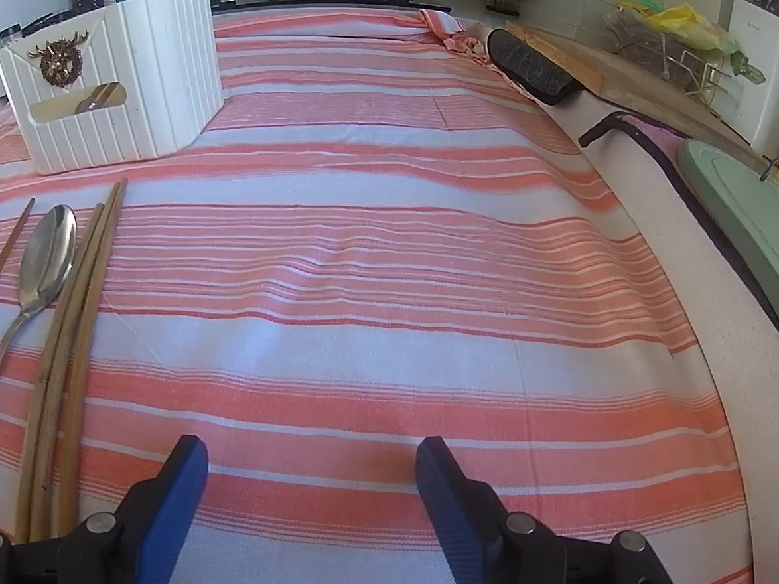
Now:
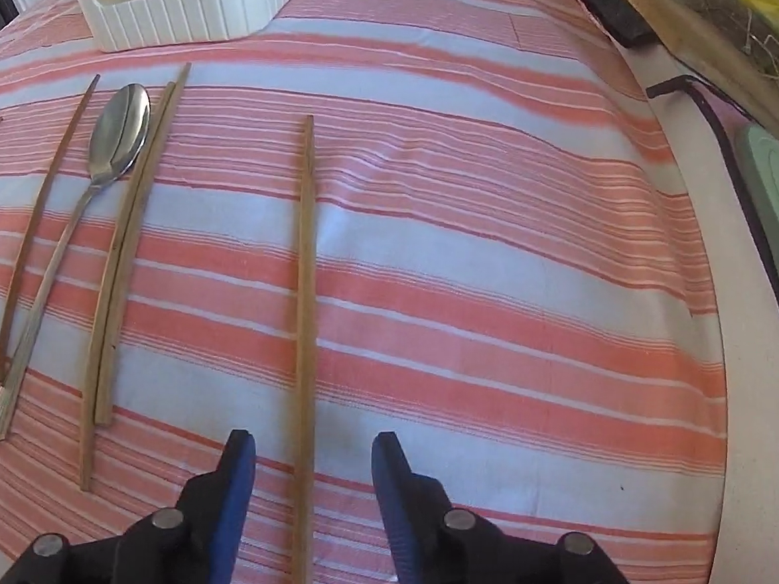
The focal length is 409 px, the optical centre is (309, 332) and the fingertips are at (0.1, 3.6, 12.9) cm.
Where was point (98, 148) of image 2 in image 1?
[26, 275]
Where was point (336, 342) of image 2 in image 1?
[279, 473]
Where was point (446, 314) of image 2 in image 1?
[404, 423]
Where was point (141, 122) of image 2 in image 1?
[67, 246]
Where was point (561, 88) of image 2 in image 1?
[494, 159]
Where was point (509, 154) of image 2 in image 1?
[450, 237]
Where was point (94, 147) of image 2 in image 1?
[23, 273]
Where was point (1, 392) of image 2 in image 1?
out of view
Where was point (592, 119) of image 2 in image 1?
[530, 183]
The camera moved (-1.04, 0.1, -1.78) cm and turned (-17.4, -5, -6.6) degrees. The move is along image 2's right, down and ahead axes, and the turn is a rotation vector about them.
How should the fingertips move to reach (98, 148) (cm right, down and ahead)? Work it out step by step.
In image 1: (26, 275)
Lens distortion: too large to triangulate
Depth by eye ≈ 18.6 cm
Right of the camera ≈ -11.6 cm
Down from the camera ≈ -10.1 cm
From the fingertips = (right, down, depth) - fingertips = (-11.6, -10.1, 18.6) - (0.1, 3.6, 12.9) = (-11.7, -13.7, 5.7) cm
Between the fingers? no
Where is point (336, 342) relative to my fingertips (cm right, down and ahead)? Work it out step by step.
In image 1: (279, 473)
Lens distortion: small
With the camera's turn undone = (279, 473) rotated by (17.4, 5, 6.6) degrees = (307, 341)
Disparity in x = 307 - 336 = -29 px
Pixels from centre = 307 - 309 = -2 px
Depth = (focal length · move right - pixels from centre · move ahead) / disparity = (409 · (-1.04) - (-2) · (-1.78)) / (-29) = (-425.36 - 3.56) / (-29) = -428.92 / (-29) = 14.8 cm
Right of the camera = (x - centre x) · depth / focal length = (336 - 309) · 14.8 / 409 = 1.0 cm
Down from the camera = (y - centre y) · depth / focal length = (342 - 332) · 14.8 / 409 = 0.4 cm
From the fingertips = (right, down, depth) - fingertips = (1.0, 0.4, 14.8) - (0.1, 3.6, 12.9) = (0.9, -3.2, 1.9) cm
Between the fingers? no
